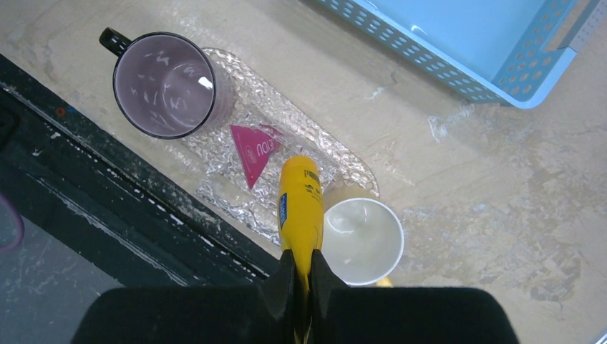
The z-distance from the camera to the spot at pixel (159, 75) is 31.8 centimetres.
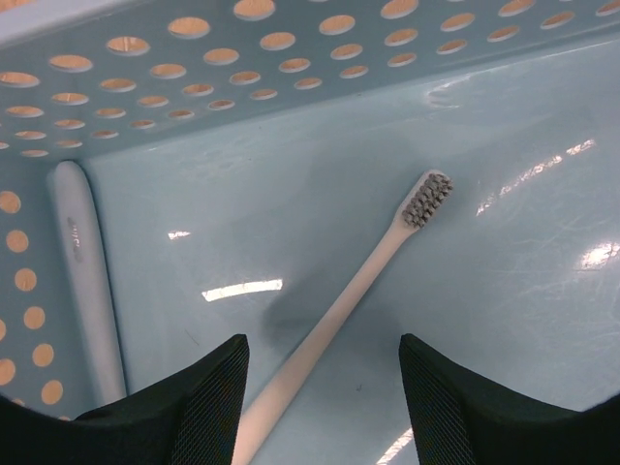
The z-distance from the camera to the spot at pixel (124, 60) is 9.9 centimetres.
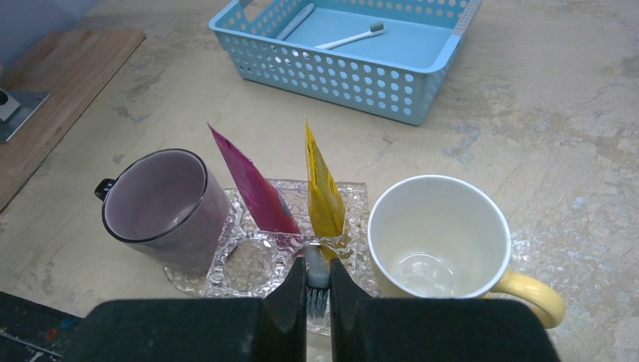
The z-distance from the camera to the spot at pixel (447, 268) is 27.4 centimetres.
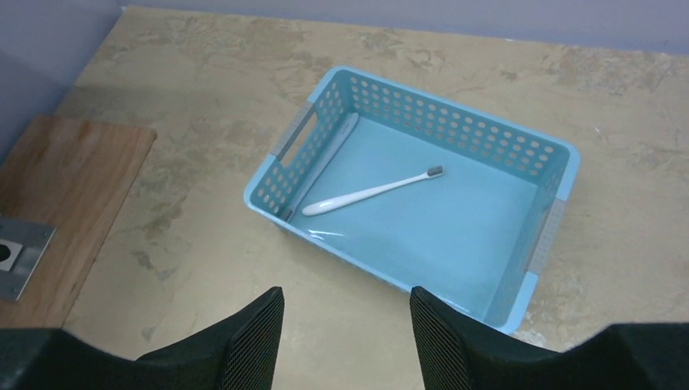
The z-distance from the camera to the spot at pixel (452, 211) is 43.4 centimetres.
